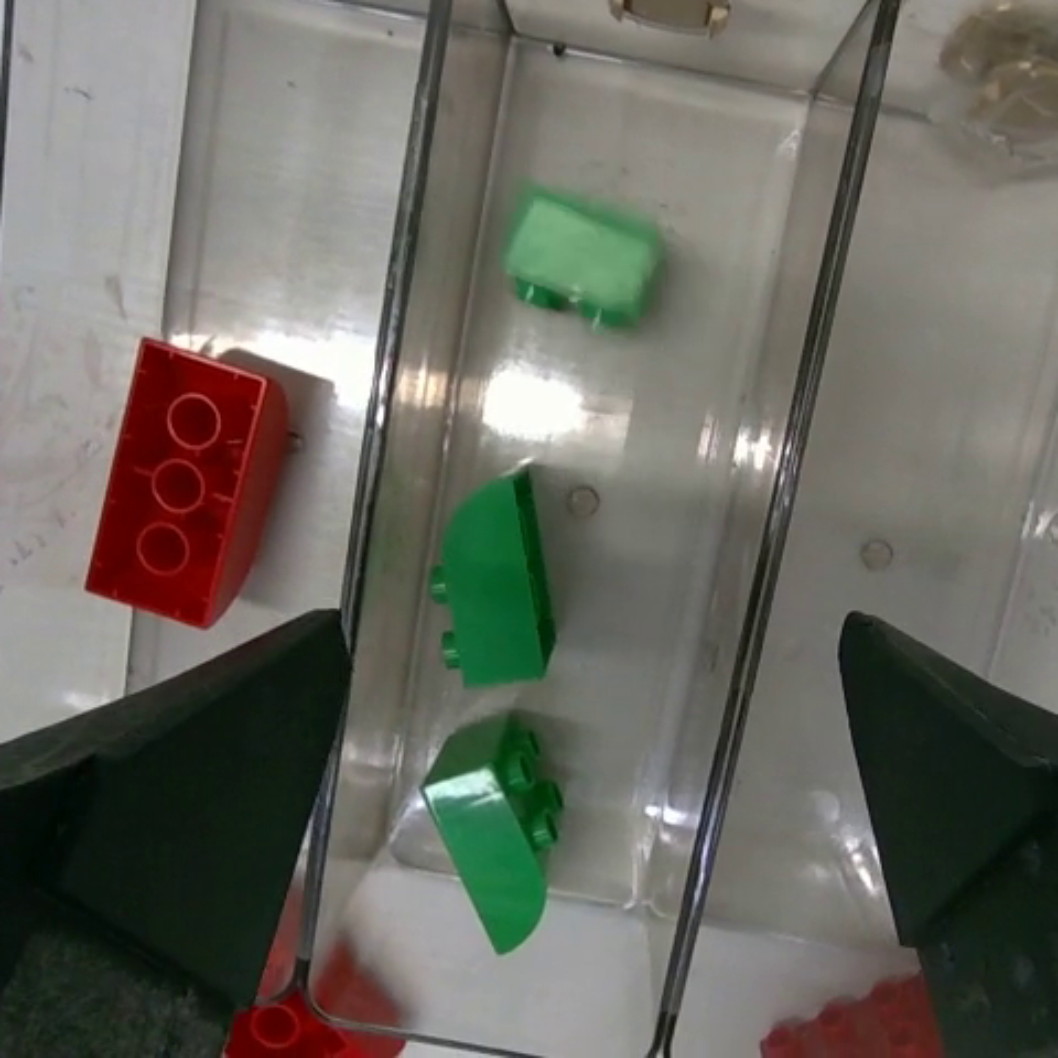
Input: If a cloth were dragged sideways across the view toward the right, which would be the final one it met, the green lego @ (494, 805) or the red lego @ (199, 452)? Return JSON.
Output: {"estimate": "the green lego"}
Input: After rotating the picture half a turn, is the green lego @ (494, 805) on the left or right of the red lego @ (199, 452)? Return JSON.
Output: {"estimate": "left"}
